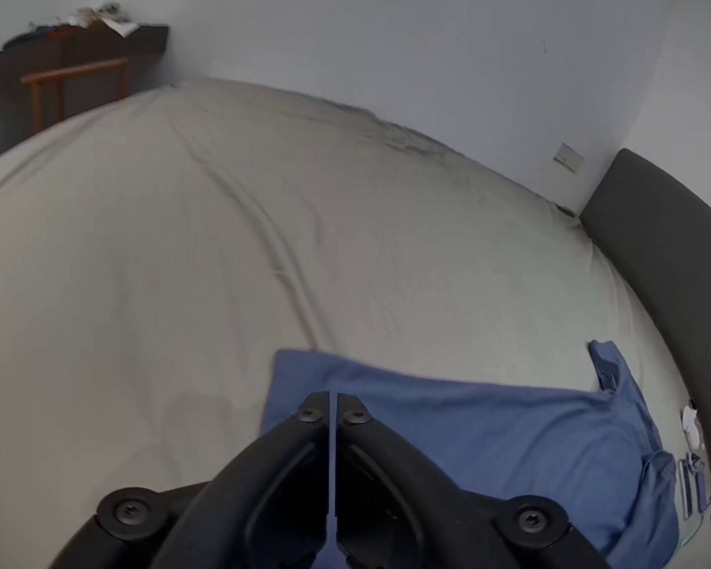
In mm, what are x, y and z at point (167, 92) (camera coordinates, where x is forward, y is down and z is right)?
(666, -622, -607)

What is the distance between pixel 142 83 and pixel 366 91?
113.0cm

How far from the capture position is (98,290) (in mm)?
200

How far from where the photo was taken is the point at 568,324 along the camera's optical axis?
0.444 m

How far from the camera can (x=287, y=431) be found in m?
0.079

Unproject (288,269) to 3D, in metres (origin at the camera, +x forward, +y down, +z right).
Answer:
(0.308, -0.016, -0.073)

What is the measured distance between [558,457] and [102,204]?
62.2cm

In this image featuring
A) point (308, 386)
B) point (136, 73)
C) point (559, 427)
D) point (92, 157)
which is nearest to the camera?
point (308, 386)

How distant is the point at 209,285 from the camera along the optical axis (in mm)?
257

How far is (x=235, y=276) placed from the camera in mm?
276

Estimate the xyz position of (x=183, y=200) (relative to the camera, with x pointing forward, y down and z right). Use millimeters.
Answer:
(327, -109, -228)

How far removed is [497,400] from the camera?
26.7cm

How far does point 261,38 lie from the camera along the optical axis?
0.861 metres

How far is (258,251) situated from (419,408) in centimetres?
23.3

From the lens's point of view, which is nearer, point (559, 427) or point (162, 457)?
point (162, 457)

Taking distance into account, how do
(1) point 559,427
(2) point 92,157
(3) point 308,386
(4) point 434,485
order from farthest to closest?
(2) point 92,157
(1) point 559,427
(3) point 308,386
(4) point 434,485

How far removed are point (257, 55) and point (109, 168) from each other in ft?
3.224

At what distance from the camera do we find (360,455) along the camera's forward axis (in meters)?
0.074

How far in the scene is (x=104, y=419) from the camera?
0.458 feet

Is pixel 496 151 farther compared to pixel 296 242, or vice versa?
pixel 496 151

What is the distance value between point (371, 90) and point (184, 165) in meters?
0.942

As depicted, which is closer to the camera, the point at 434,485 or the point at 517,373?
the point at 434,485

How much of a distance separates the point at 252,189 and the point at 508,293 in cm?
43.5
